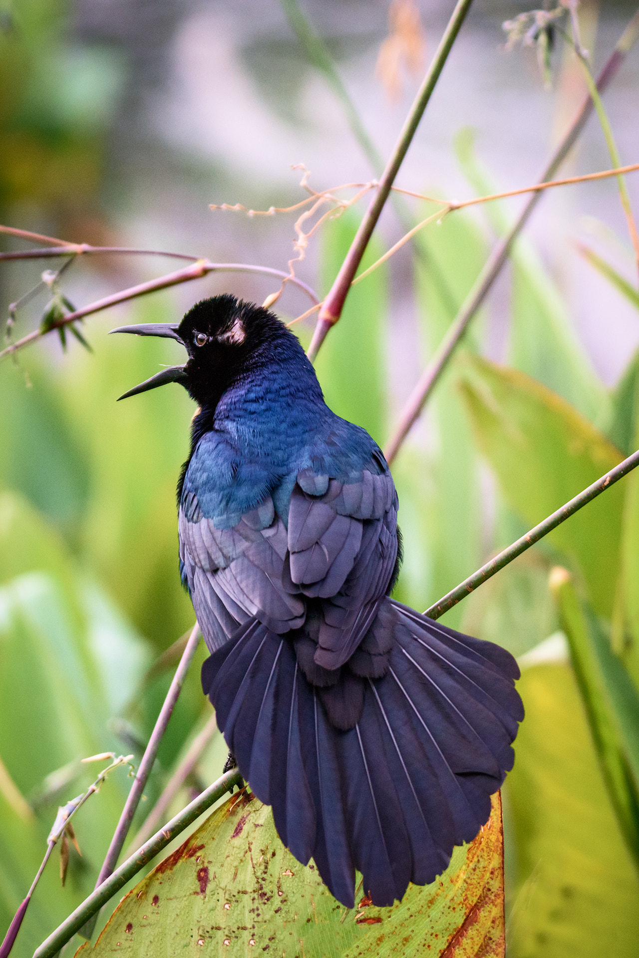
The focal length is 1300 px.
**Question:** How far apart are the spot at pixel 365,768 and the black bird seen at 324,621 in real space, point to point? (in millimetres)
**Answer:** About 70 mm

**Question:** Am I right that the spot at pixel 41,750 is closer to the camera than the spot at pixel 365,768, or not? Answer yes or no.
**Answer:** No

**Question:** Measure the straight-line distance from the spot at pixel 381,525 to the spot at pixel 41,750. (in millimetres)
**Answer:** About 263 mm

**Question:** How far from the camera would you say the black bird seen at 324,621 is? (in millimetres)
**Answer:** About 534 mm

**Question:** Quick one: depth of the spot at pixel 583,657? (in millimetres)
**Answer:** About 580 mm

